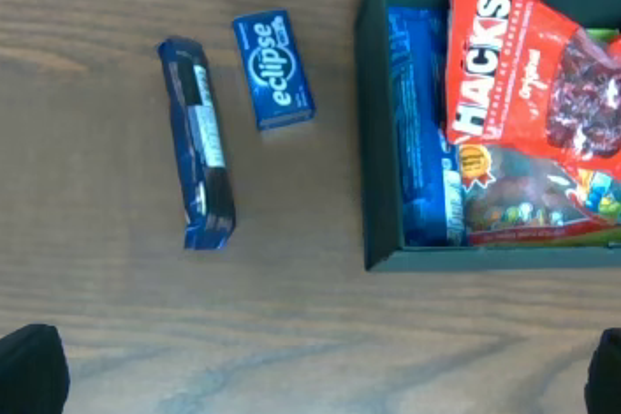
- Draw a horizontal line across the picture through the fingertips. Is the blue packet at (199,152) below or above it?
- Above
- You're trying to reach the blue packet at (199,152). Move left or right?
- Left
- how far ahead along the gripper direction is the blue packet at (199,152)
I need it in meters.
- 0.241 meters
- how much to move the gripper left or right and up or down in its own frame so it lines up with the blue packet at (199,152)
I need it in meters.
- Left: 0.074 meters, down: 0.079 meters
